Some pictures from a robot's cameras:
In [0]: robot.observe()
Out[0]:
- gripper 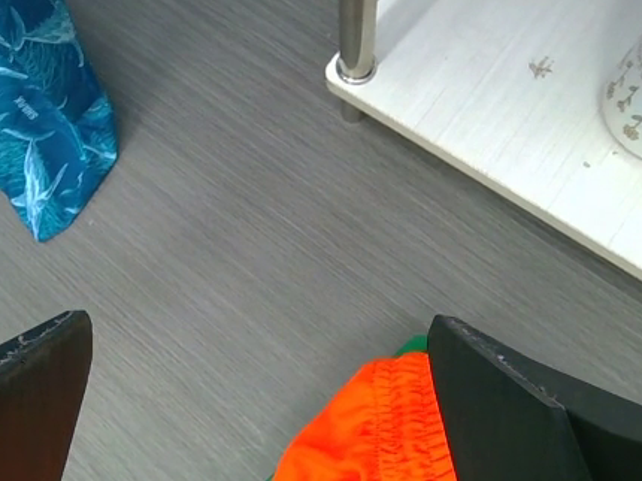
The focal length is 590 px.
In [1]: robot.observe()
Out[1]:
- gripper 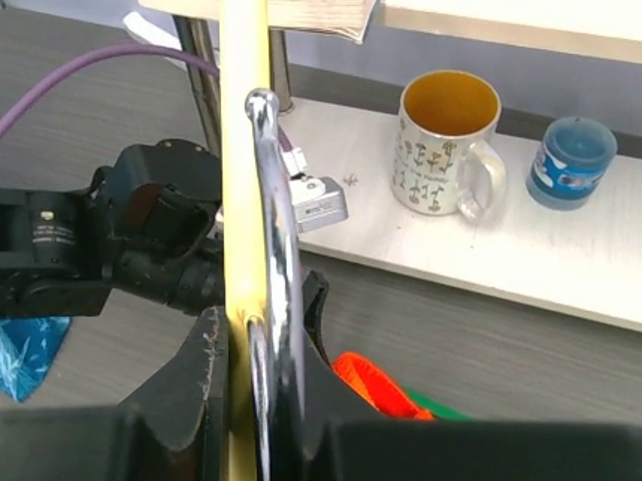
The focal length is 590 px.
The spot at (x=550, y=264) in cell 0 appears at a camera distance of 46.3 cm.
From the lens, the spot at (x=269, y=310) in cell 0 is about 46.5 cm away.
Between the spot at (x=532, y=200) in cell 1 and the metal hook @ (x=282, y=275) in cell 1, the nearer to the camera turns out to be the metal hook @ (x=282, y=275) in cell 1.
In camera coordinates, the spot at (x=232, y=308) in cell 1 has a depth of 12.5 cm.
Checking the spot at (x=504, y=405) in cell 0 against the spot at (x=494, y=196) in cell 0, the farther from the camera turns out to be the spot at (x=494, y=196) in cell 0.
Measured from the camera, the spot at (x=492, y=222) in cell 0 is 47.4 cm away.
